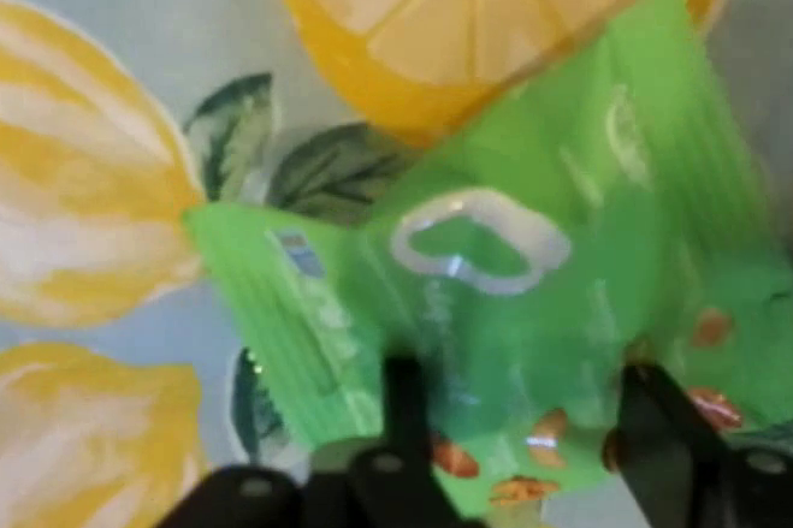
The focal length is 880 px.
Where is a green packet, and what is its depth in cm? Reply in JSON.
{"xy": [566, 247], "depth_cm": 14.9}
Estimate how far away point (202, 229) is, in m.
0.171
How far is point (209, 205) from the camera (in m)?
0.169
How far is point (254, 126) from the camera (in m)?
0.174
